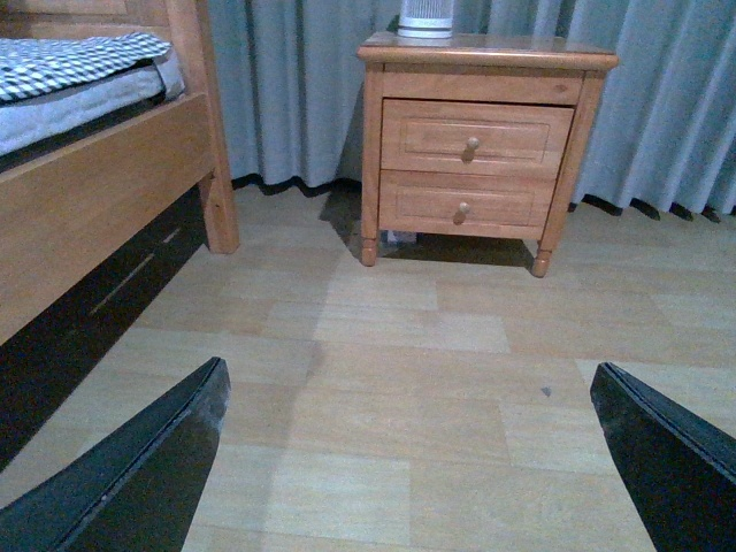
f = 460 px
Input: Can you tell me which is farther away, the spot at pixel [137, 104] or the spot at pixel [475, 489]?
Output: the spot at pixel [137, 104]
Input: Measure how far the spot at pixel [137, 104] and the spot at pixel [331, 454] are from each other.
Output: roughly 65.2 cm
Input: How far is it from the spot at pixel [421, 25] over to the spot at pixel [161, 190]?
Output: roughly 60.4 cm
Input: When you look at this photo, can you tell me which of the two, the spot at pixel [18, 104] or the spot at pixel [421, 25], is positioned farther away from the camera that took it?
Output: the spot at pixel [421, 25]
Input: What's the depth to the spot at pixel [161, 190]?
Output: roughly 77.3 cm
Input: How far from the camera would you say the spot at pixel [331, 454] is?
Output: roughly 65.8 cm
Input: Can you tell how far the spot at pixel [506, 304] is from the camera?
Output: roughly 99.9 cm
